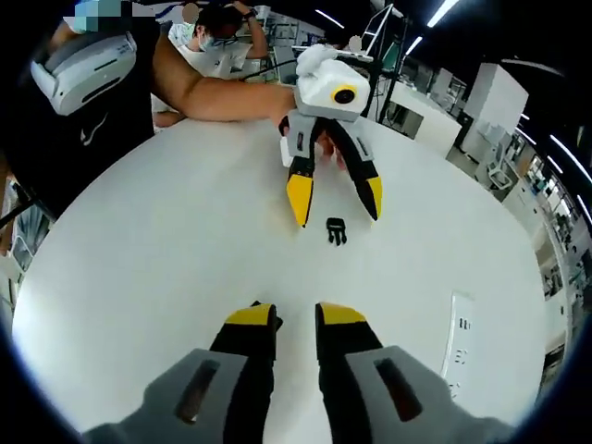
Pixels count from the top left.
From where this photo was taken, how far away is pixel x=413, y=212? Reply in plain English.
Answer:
Pixel x=413, y=212 is at a depth of 24.8cm.
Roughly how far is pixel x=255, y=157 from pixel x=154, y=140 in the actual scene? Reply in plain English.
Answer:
The distance separating pixel x=255, y=157 and pixel x=154, y=140 is roughly 23.9cm.
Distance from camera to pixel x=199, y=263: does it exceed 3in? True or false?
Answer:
true
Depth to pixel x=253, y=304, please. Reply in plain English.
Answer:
Pixel x=253, y=304 sits 14.9cm from the camera.
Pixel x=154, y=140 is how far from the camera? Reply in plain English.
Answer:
Measured from the camera, pixel x=154, y=140 is 29.9cm away.
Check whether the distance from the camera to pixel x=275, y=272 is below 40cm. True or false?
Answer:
true
